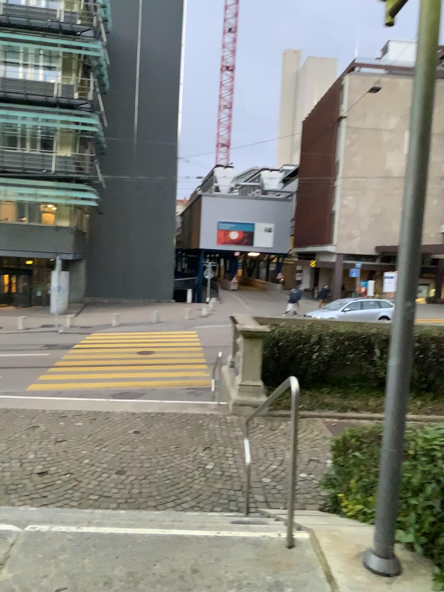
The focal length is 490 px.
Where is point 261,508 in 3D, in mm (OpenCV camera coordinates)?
(378, 2061, 4625)

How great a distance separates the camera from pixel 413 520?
3.01 metres

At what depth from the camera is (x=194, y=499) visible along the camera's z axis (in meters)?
4.50

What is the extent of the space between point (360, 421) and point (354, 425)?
8 centimetres

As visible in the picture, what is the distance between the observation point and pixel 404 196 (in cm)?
255

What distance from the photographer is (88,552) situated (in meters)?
2.66

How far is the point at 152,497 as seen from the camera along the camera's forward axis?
435 cm

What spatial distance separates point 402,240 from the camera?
2555mm

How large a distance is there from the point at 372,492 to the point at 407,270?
2.08 m

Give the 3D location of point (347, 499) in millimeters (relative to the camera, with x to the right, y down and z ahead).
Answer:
(986, 1646, 3855)

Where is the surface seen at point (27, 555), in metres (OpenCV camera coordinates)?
(-1.02, 1.41, 2.61)

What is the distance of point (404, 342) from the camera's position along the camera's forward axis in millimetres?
2588

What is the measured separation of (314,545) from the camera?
287 cm

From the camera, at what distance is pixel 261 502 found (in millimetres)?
4723
